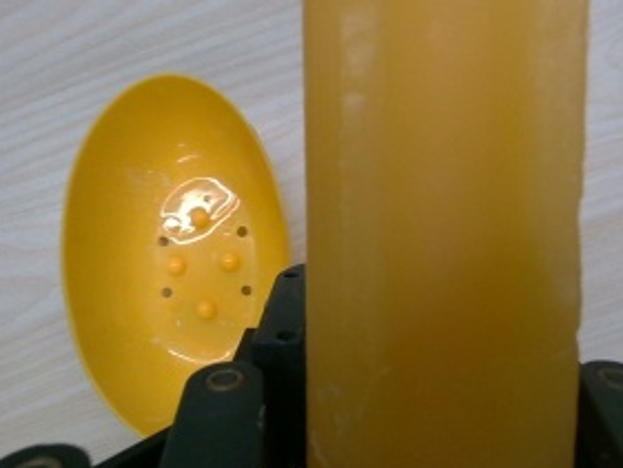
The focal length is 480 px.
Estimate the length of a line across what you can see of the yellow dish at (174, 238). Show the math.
True size ≈ 9.5 cm
Edges: (74, 335), (256, 138)
Size in pixels = √((256 − 74)² + (335 − 138)²) = 268 px
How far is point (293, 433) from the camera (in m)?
0.082
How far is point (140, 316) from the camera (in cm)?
18.4
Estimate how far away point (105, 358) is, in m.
0.164
